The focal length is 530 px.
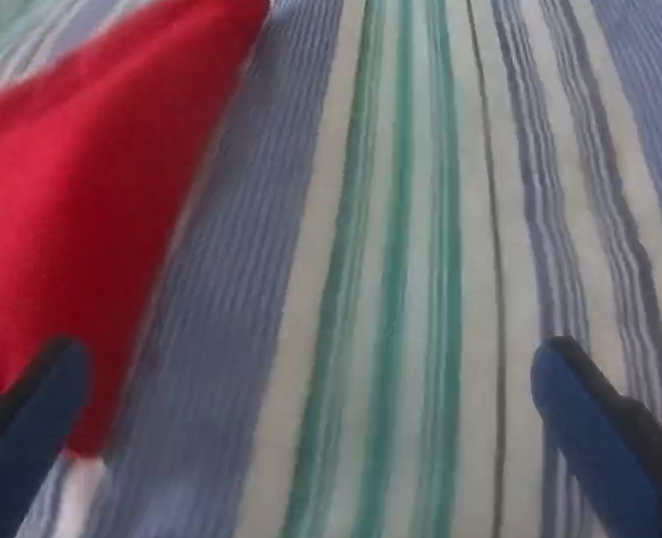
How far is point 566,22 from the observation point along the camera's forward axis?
226 mm

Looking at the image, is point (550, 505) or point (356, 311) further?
point (356, 311)

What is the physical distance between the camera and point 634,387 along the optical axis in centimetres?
13.5

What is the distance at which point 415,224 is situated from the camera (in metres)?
0.185

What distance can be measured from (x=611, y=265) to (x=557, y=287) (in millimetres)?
22

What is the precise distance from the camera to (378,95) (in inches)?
8.83

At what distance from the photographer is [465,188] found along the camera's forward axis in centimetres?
18.8

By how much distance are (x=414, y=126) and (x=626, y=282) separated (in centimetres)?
10.6

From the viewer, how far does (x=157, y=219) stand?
20.4 cm

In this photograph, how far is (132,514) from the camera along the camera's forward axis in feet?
0.475

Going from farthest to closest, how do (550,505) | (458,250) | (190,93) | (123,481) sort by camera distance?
(190,93), (458,250), (123,481), (550,505)

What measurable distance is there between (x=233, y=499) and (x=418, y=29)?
0.746 ft

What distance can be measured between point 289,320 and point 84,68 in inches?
8.56

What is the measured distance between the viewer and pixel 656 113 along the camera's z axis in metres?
0.187

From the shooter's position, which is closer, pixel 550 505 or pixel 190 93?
pixel 550 505

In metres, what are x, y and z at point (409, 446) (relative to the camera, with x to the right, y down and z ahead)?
(0.022, 0.051, 0.144)

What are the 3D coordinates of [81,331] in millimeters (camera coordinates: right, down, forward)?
(-89, 25, 173)

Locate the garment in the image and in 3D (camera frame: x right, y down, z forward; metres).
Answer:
(62, 190), at (-0.108, -0.029, 0.190)
